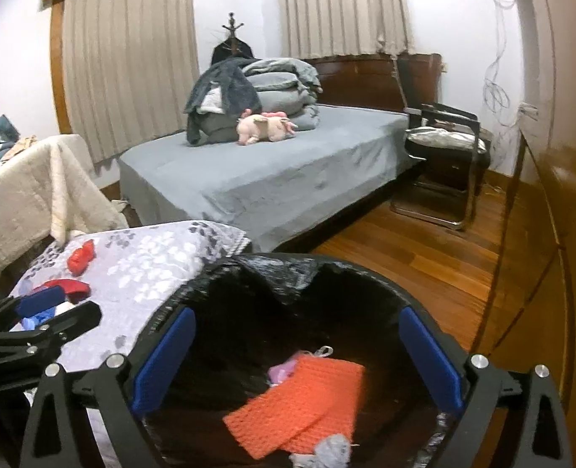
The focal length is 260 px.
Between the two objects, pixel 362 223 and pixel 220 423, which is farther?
pixel 362 223

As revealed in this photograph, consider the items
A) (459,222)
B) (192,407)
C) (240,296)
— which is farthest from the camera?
(459,222)

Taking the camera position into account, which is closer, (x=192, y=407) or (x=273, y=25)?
(x=192, y=407)

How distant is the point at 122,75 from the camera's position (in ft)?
5.845

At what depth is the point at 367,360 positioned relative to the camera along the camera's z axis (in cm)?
30.1

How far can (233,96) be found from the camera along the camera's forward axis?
4.317ft

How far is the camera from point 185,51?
2112 mm

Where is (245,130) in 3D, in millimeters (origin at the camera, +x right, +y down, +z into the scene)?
(-221, -539, 1250)

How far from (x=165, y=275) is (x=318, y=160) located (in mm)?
833

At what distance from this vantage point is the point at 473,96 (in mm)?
1445

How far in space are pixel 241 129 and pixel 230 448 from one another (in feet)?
4.334

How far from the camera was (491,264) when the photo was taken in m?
0.968

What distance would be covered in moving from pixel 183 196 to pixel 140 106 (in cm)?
209.4

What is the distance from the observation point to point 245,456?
206 mm

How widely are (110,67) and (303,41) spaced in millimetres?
2039

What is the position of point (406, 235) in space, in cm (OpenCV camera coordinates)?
(61.6, 0.4, 124.9)

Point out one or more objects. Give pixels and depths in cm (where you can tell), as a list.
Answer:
- grey wad (326, 458): 19.9 cm
- black chair (444, 173): 166.6 cm
- grey bed (280, 173): 93.3 cm
- draped chair (32, 190)
- black-lined trash bin (381, 282): 30.6 cm
- pink plush (265, 127): 123.1 cm

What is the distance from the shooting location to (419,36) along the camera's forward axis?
58.57 inches
